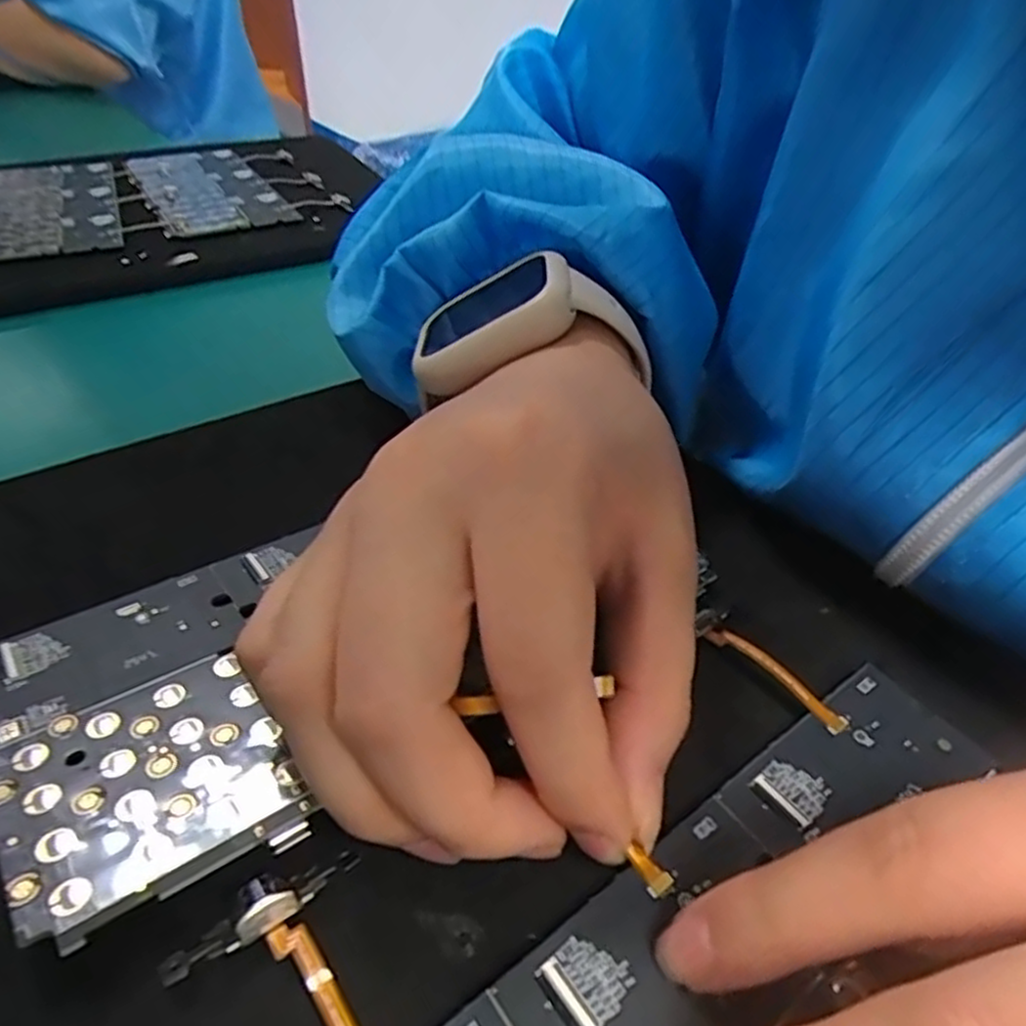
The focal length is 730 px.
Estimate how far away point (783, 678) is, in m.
0.167
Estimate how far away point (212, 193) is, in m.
0.506
